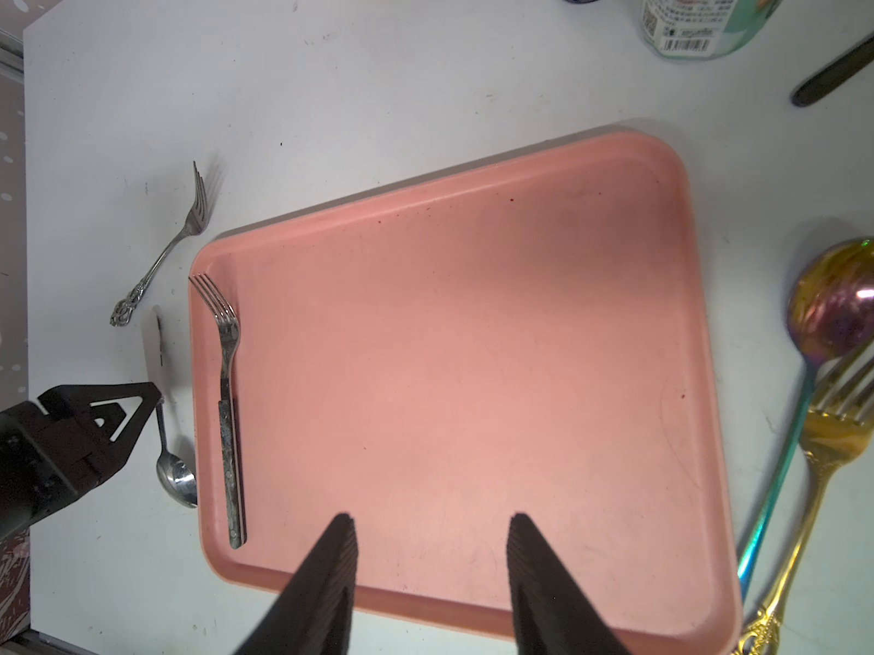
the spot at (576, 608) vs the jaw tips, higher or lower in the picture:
lower
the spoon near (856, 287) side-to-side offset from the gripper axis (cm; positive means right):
18.9
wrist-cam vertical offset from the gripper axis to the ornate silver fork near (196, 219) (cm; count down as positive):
-1.6
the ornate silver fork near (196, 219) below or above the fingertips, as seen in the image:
above
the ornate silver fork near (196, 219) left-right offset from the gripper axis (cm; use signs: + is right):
-22.3
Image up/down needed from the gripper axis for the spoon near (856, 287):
up
